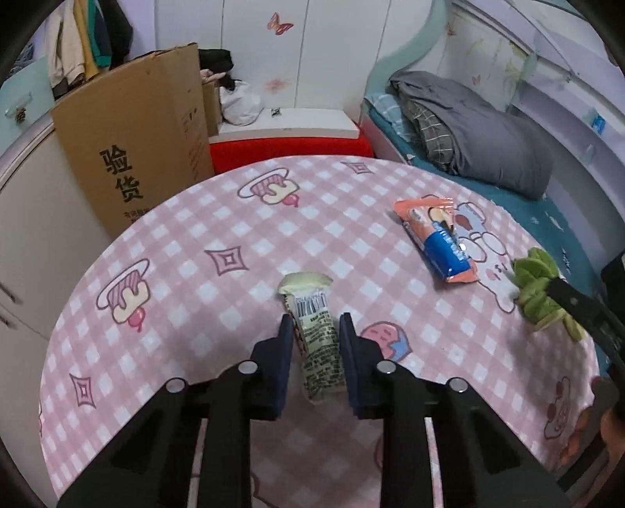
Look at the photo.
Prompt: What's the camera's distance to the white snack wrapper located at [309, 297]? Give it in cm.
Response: Around 13.6 cm.

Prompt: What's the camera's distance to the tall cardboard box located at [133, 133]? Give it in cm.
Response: Around 45.0 cm.

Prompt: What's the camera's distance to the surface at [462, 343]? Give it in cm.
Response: Around 13.2 cm.

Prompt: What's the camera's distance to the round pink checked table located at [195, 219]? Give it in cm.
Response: Around 17.0 cm.

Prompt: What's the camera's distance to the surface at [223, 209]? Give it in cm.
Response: Around 17.9 cm.

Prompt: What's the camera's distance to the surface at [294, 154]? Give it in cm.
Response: Around 102.1 cm.

